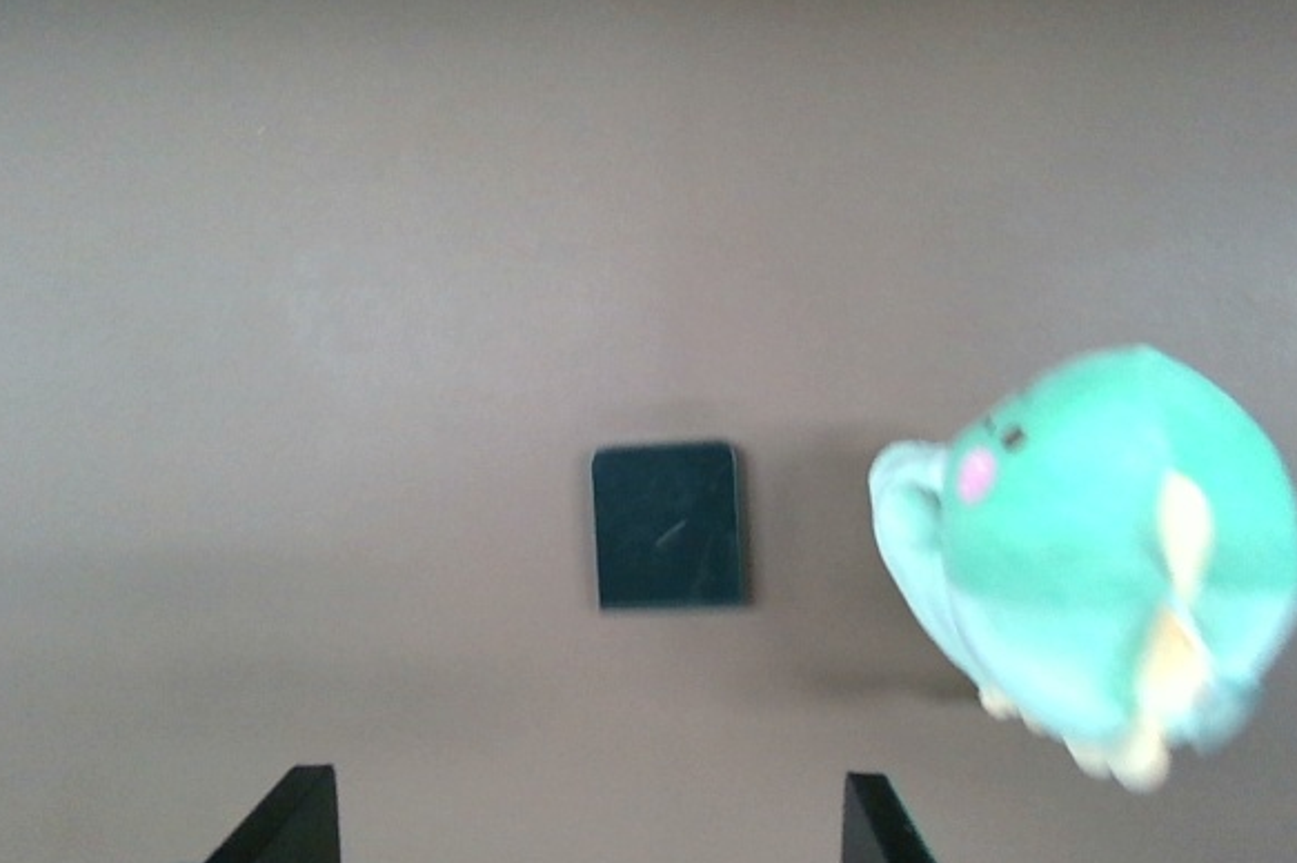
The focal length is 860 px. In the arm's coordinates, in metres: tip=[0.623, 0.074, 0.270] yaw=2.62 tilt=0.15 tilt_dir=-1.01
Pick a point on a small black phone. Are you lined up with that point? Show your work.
Small black phone: pixel (668, 528)
Going straight down, the gripper lands at: (702, 574)
Gap right in the image ≈ -0.017 m
Gap up in the image ≈ 0.024 m
Image right, in the arm's axes = (cos(yaw), sin(yaw)) = (cos(2.62), sin(2.62)) = (-0.867, 0.498)
Image up, in the arm's axes = (-sin(yaw), cos(yaw)) = (-0.498, -0.867)
Move = gap right × image right + gap up × image up = -0.017 × (-0.867, 0.498) + 0.024 × (-0.498, -0.867) = (0.003, -0.029) m
Goal = tip + move = (0.623, 0.074) + (0.003, -0.029) = (0.626, 0.045) m
Length of the move = √(0.003² + (-0.029)²) = 0.029 m
Lined up (within 0.02 m)? 0.029 ≥ 0.02, so no
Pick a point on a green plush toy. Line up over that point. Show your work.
Green plush toy: pixel (1106, 554)
Going straight down, the gripper lands at: (702, 574)
Gap right in the image ≈ 0.128 m
Gap up in the image ≈ 0.033 m
Image right, in the arm's axes = (cos(yaw), sin(yaw)) = (cos(2.62), sin(2.62)) = (-0.867, 0.498)
Image up, in the arm's axes = (-sin(yaw), cos(yaw)) = (-0.498, -0.867)
Move = gap right × image right + gap up × image up = 0.128 × (-0.867, 0.498) + 0.033 × (-0.498, -0.867) = (-0.127, 0.035) m
Goal = tip + move = (0.623, 0.074) + (-0.127, 0.035) = (0.496, 0.109) m
Length of the move = √((-0.127)² + 0.035²) = 0.132 m
Lined up already (within 0.02 m)? 0.132 ≥ 0.02, so no
